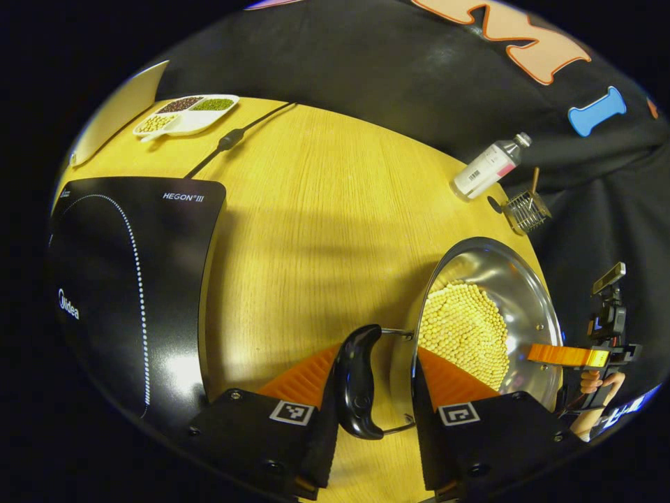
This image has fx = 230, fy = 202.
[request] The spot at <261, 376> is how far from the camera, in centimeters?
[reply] 14.2 centimeters.
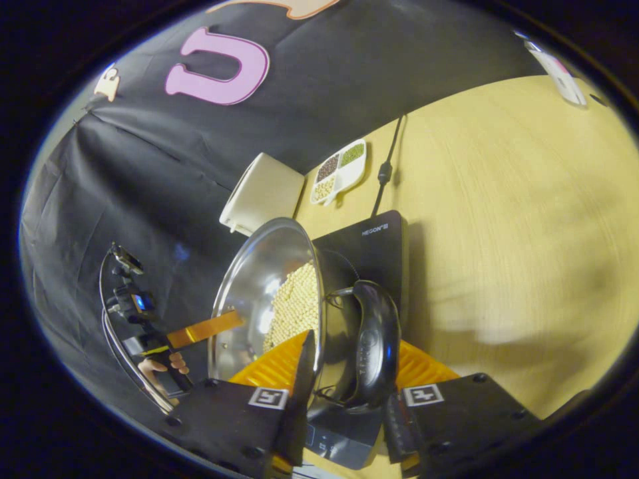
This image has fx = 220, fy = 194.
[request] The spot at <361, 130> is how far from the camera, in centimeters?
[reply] 42.0 centimeters.
